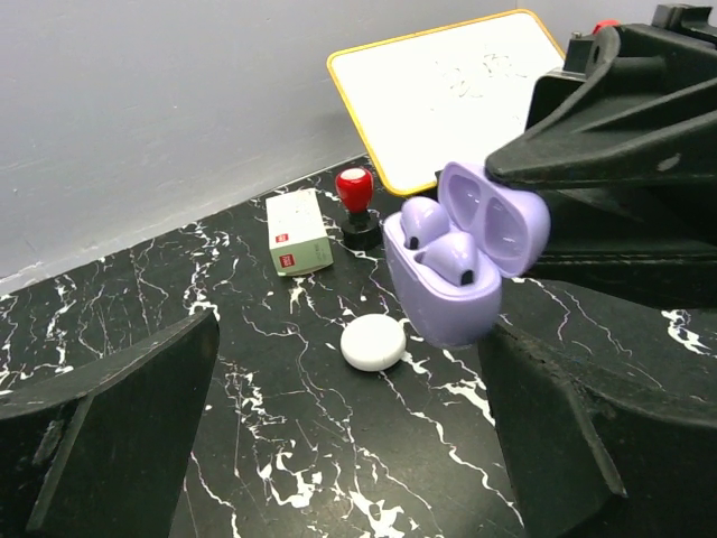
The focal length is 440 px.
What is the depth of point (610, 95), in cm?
15.2
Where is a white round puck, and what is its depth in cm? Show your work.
Pixel: (374, 339)
Edges: (341, 342), (404, 342)
Span in the image = 404 - 341 = 63 px
Real span ≈ 4.8 cm
Depth = focal length · real span / span in the image = 440 · 4.8 / 63 = 33.5 cm
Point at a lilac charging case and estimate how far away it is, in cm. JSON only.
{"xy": [506, 221], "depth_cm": 11.6}
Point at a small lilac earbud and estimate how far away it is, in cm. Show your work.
Pixel: (424, 219)
Edges: (401, 225), (448, 217)
Span in the image = √((448 - 401)² + (225 - 217)²) = 48 px
Real span ≈ 1.4 cm
Depth = focal length · real span / span in the image = 440 · 1.4 / 48 = 12.8 cm
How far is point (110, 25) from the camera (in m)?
0.434
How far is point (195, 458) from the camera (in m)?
0.292
